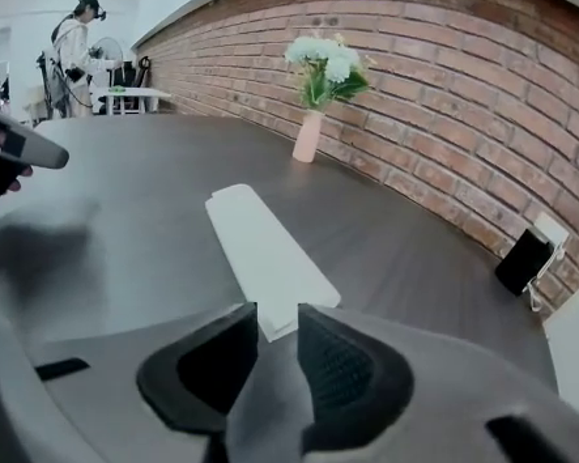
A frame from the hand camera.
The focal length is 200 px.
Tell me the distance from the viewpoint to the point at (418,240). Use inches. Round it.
approx. 13 inches
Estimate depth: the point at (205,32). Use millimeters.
approx. 817 millimeters
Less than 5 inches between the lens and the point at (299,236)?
nope
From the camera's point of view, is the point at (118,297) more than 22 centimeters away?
nope
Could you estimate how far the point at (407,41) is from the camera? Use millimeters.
approx. 343 millimeters
